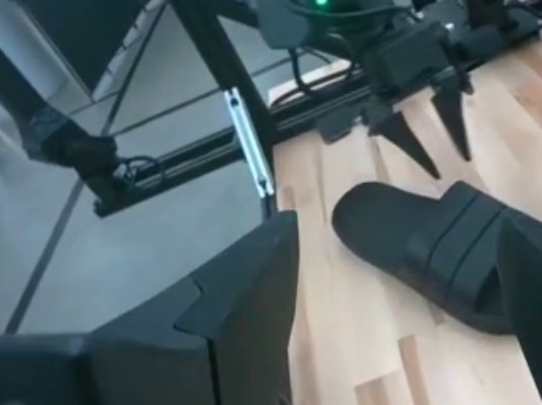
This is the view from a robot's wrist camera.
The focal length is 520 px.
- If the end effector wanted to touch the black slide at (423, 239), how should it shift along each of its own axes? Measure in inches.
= right: 2.0, down: 7.0, forward: 11.4
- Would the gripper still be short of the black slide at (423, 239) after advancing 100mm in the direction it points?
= yes
